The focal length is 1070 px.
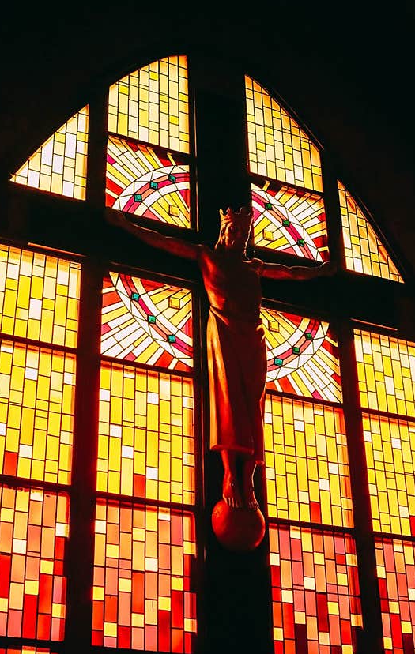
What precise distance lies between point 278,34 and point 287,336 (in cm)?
247

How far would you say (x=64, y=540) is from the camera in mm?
5372

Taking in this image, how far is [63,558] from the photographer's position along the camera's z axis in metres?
5.32

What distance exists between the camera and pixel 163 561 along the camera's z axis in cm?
553

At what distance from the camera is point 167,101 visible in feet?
23.8

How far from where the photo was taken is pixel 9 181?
626 centimetres

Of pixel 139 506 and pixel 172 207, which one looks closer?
pixel 139 506

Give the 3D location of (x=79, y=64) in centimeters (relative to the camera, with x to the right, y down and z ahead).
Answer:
(-81, -167, 691)

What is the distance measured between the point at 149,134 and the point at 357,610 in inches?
129

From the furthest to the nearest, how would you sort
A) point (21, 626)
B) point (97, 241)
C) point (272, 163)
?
point (272, 163)
point (97, 241)
point (21, 626)

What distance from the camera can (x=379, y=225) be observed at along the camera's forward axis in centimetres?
744

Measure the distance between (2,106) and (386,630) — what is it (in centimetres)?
379

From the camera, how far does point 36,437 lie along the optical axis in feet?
18.3

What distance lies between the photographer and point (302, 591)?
5.77 meters

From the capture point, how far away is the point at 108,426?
579 centimetres

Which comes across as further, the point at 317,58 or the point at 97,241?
the point at 317,58

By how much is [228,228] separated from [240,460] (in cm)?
149

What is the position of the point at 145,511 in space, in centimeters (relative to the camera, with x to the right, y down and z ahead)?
(-33, 98, 564)

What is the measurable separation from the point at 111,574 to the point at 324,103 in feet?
13.0

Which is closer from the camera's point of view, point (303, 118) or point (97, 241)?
point (97, 241)

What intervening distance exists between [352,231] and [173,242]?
1.63 meters

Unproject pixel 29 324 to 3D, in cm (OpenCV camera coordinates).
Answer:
(-98, -1, 590)

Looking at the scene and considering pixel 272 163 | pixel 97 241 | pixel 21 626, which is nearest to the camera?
pixel 21 626
